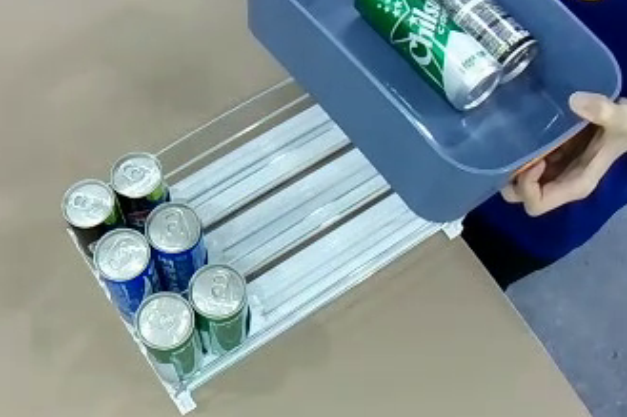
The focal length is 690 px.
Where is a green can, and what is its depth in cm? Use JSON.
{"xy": [218, 288], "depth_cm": 59.7}
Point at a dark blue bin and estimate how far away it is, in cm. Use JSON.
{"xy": [338, 71], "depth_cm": 48.3}
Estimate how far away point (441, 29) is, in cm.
49.9
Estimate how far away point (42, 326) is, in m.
0.738
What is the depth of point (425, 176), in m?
0.470
